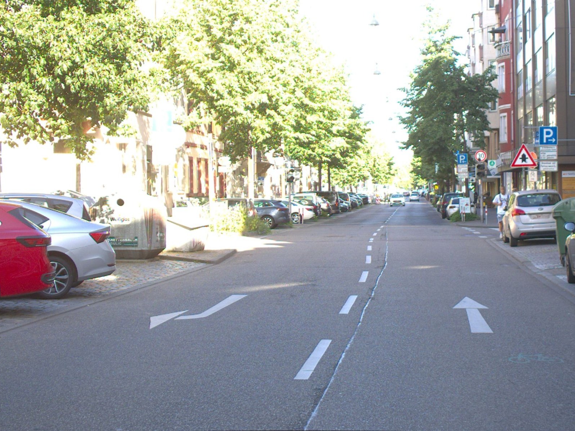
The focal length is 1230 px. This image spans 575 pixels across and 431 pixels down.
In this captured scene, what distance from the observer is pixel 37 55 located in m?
23.5

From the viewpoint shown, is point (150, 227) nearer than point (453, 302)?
No

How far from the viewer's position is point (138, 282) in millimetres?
21909

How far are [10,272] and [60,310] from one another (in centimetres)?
152

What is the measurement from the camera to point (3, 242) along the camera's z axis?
15.0 meters

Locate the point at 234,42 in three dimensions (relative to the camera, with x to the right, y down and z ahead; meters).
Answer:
(-2.21, -7.18, 51.31)

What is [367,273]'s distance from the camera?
2461 cm

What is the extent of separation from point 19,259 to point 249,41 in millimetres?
35366

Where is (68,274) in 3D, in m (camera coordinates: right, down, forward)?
(-3.20, 0.85, 17.98)

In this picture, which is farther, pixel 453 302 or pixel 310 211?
pixel 310 211

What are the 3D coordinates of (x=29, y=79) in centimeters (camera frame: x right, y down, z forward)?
(-512, -267, 2447)

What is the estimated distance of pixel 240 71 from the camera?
4894cm

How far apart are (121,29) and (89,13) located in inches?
32.4

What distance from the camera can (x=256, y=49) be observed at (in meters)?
50.9

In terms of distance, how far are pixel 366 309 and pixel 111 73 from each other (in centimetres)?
899

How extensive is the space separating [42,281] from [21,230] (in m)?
0.68

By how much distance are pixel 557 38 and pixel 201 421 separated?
60405 millimetres

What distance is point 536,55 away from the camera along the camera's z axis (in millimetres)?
77841

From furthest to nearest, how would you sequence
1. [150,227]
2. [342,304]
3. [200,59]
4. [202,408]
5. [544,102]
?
[544,102], [200,59], [150,227], [342,304], [202,408]

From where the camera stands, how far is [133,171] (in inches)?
2116

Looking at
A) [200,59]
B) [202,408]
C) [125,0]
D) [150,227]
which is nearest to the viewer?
[202,408]

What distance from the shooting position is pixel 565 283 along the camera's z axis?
21.8 meters

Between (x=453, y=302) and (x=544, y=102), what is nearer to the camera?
(x=453, y=302)
